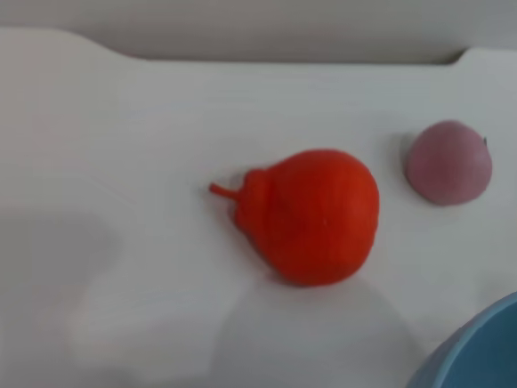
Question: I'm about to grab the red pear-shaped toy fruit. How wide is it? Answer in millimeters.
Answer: 82

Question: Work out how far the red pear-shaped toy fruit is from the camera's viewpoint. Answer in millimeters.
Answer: 303

